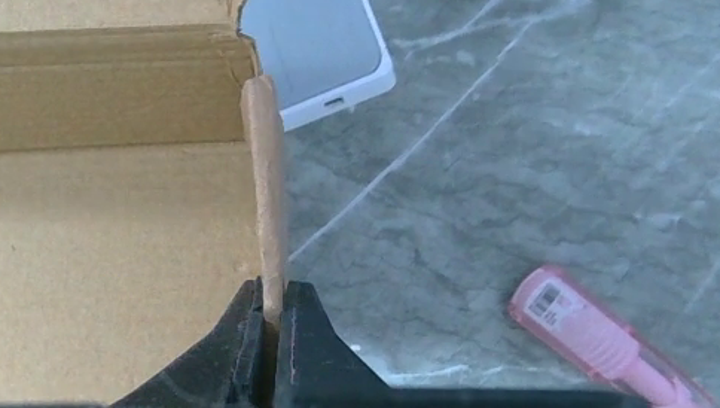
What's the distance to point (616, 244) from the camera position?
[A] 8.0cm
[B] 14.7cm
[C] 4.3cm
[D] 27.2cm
D
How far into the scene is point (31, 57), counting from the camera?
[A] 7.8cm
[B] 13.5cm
B
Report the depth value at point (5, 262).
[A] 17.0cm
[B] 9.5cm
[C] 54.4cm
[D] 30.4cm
A
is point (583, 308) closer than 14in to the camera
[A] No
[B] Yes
B
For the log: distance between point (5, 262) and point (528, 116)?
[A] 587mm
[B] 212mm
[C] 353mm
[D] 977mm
B
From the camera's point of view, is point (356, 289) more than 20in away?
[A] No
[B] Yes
A
